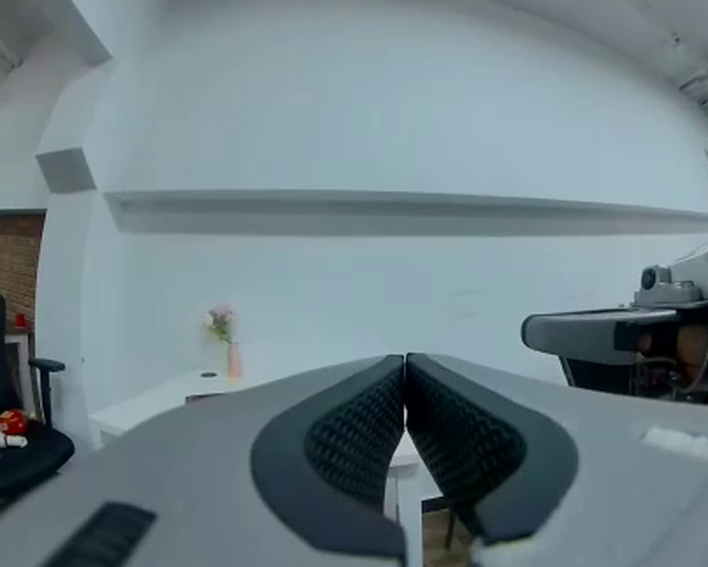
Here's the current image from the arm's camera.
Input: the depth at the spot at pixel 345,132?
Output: 39.7 inches
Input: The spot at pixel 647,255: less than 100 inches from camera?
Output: yes
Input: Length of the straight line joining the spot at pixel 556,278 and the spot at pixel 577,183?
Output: 20.5 inches
